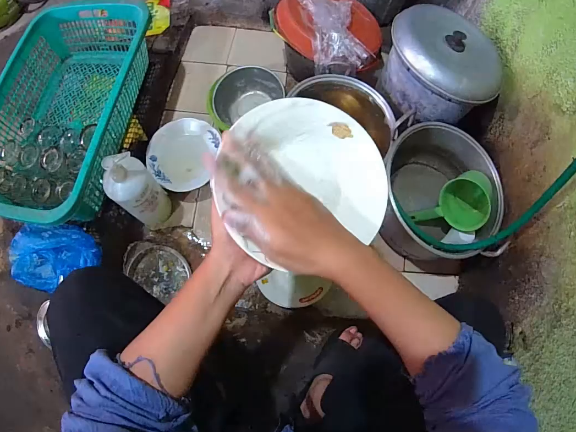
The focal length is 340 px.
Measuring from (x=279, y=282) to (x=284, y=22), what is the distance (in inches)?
27.11

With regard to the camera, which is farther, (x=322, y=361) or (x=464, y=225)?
(x=464, y=225)

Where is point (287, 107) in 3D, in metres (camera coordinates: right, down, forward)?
(0.000, -0.127, 0.384)

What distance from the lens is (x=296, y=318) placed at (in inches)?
32.64

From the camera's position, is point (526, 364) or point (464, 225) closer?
point (526, 364)

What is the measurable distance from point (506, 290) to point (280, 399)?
602mm

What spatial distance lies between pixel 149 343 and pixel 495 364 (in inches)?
14.22

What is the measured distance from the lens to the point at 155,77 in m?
0.88

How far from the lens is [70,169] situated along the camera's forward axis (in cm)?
66.0

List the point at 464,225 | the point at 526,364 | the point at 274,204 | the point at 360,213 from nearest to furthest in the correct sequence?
the point at 274,204 → the point at 360,213 → the point at 526,364 → the point at 464,225

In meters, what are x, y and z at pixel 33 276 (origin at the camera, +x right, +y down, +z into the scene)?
(-0.630, 0.160, 0.660)

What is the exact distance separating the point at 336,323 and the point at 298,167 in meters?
0.53

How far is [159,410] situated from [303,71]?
3.040ft

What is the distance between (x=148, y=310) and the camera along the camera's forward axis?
1.199 ft

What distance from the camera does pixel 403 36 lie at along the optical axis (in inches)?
27.53

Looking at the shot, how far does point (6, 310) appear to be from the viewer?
26.04 inches

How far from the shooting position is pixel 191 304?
337mm

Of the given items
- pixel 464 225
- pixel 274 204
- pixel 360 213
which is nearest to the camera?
pixel 274 204

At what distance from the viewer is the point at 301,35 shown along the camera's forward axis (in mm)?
801

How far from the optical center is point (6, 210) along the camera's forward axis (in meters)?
0.53

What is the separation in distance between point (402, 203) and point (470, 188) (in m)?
0.21

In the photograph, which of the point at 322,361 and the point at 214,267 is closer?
the point at 214,267

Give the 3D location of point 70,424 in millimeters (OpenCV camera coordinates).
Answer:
(-203, 204, 229)
